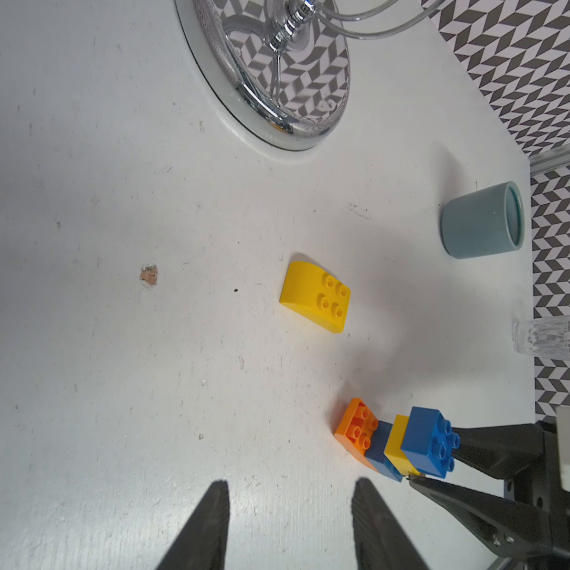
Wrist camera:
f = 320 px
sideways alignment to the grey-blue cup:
0.251 meters right
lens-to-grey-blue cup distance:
0.382 meters
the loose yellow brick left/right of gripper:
right
